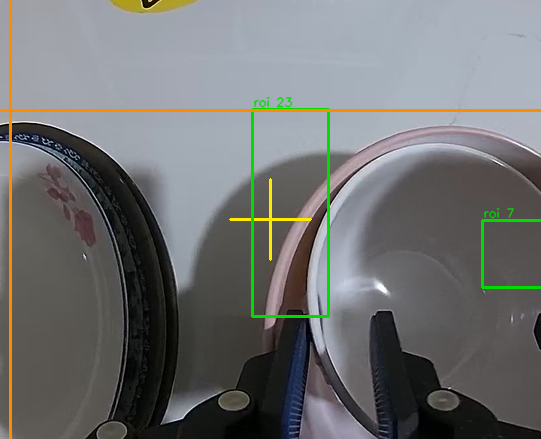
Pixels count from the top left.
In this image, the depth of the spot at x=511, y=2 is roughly twenty-eight centimetres.
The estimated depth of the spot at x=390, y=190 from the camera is fourteen centimetres.
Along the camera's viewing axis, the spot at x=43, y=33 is twenty-five centimetres out.
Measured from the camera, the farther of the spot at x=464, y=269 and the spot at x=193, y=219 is the spot at x=193, y=219.
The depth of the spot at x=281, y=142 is twenty-two centimetres.
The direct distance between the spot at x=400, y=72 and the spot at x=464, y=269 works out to fifteen centimetres.
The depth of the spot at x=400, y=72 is twenty-four centimetres.
